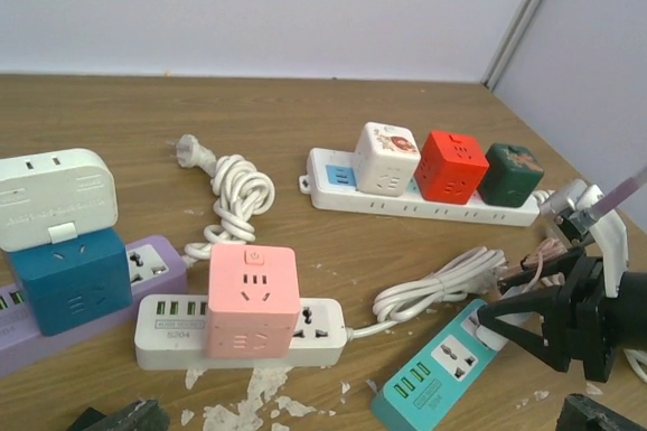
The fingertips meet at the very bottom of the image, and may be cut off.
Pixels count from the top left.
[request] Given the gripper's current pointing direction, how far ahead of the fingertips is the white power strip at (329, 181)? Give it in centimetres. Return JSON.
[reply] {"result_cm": 41}
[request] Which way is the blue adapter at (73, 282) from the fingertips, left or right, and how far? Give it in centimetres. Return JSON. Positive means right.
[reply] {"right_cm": -18}
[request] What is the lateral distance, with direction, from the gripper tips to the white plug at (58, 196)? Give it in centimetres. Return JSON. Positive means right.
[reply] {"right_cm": -17}
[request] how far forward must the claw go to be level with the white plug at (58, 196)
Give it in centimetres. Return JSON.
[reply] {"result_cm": 17}
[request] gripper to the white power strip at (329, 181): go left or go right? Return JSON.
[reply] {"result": "left"}
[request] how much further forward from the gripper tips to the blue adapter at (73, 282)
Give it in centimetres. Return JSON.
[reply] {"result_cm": 17}
